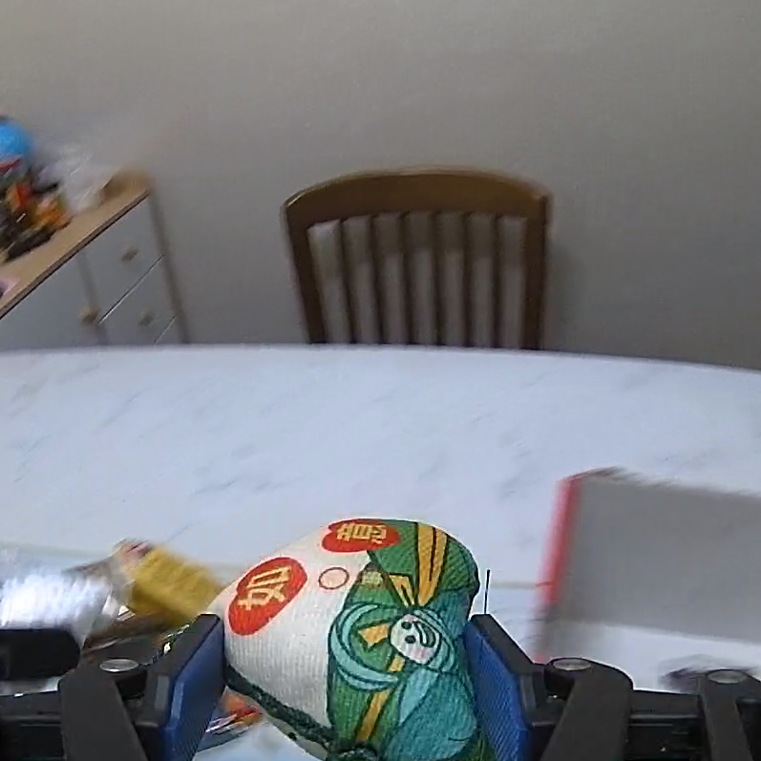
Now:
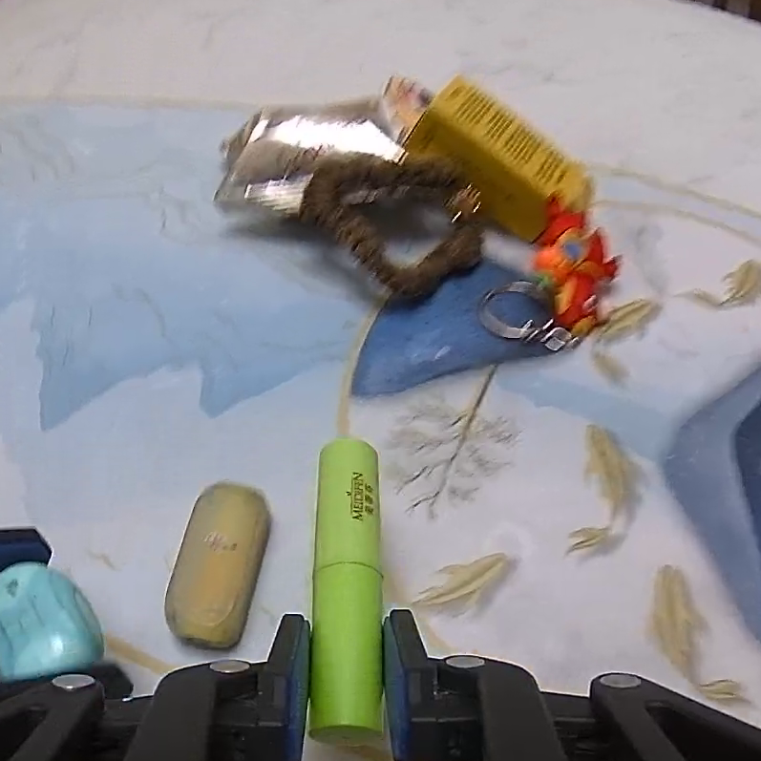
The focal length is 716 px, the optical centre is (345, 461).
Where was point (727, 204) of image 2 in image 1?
hidden
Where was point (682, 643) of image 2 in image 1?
out of view
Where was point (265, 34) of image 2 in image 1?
[63, 465]
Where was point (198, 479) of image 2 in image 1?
out of view
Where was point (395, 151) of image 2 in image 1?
[121, 608]
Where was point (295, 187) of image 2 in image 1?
hidden
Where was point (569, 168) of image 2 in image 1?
hidden
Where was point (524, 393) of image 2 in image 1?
out of view
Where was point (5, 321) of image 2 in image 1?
out of view
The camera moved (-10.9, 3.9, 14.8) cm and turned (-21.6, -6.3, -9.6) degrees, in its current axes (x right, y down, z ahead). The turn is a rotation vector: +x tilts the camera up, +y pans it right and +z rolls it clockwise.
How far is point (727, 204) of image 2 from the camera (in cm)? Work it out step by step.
Same point in image 1: hidden, so can't triangulate
Depth by eye ≈ 30.4 cm
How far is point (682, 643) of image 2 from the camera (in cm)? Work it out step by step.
Same point in image 1: out of view, so can't triangulate
Depth by eye ≈ 19.8 cm
